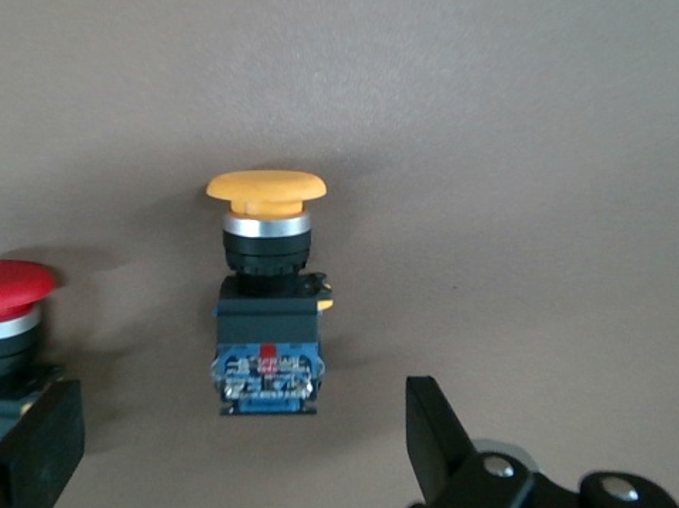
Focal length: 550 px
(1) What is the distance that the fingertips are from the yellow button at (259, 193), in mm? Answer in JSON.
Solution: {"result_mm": 61}
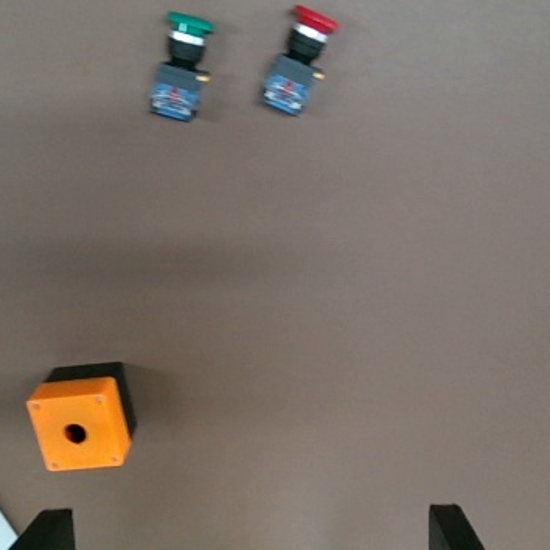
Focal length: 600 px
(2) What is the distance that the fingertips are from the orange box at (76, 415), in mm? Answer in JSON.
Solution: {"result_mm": 427}
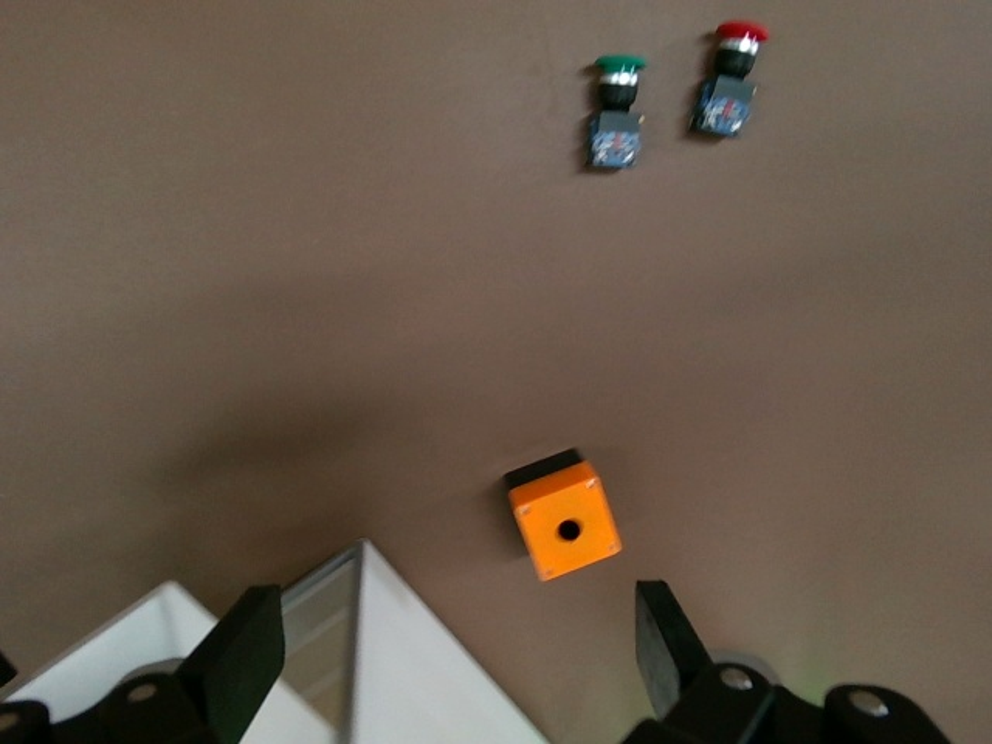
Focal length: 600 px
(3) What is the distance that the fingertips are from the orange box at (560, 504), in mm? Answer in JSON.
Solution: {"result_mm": 342}
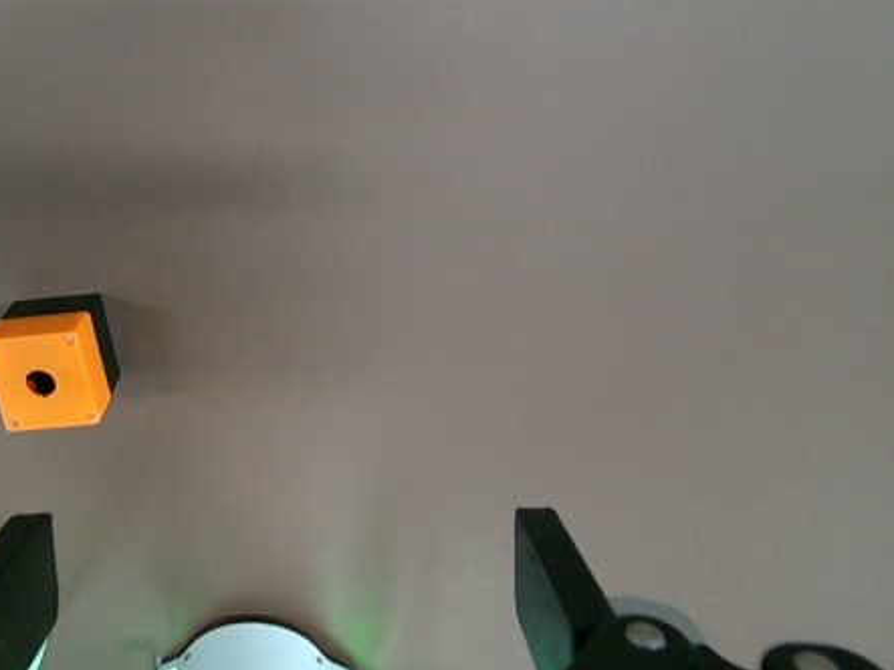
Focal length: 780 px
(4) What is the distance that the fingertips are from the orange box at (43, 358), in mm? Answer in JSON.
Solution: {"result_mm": 442}
